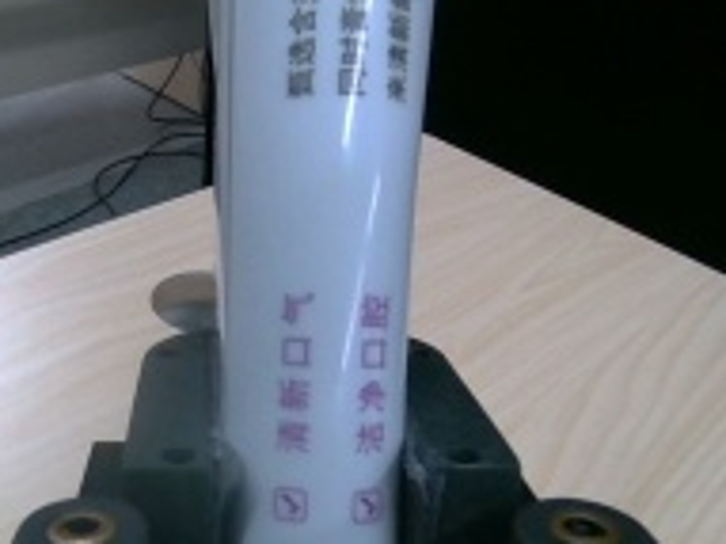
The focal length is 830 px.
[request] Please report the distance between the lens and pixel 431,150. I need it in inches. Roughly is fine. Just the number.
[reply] 23
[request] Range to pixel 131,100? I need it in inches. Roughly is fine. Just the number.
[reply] 88
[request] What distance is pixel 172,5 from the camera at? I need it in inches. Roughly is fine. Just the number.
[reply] 72
